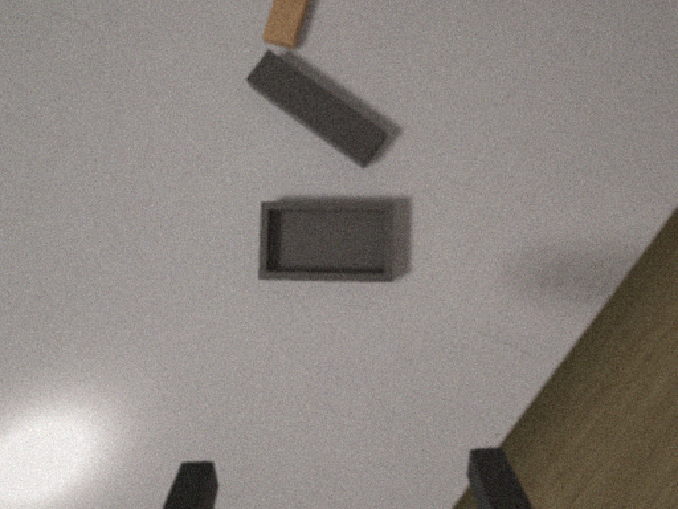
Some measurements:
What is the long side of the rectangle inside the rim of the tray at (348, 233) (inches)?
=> 2.8 inches
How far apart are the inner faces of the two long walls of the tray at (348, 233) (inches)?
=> 1.5 inches
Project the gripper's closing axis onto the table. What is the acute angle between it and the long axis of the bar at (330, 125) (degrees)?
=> 40°
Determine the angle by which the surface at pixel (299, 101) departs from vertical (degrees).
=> 90°
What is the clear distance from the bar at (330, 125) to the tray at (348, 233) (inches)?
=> 0.9 inches
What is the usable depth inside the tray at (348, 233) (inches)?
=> 0.3 inches
